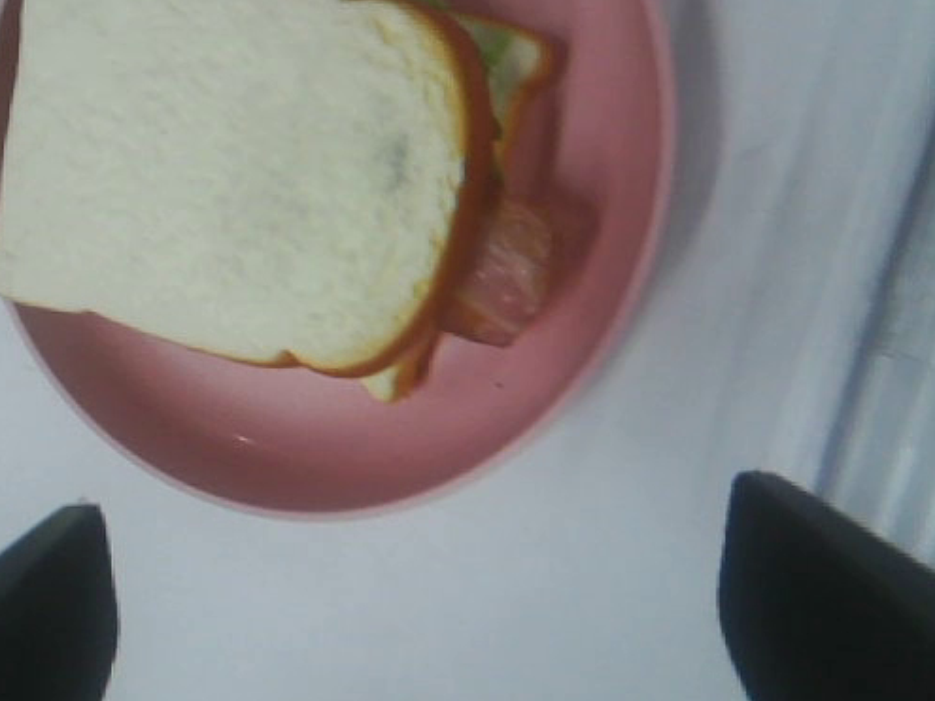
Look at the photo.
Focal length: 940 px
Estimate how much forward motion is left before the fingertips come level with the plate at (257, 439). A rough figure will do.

approx. 16 cm

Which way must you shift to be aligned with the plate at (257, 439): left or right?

left

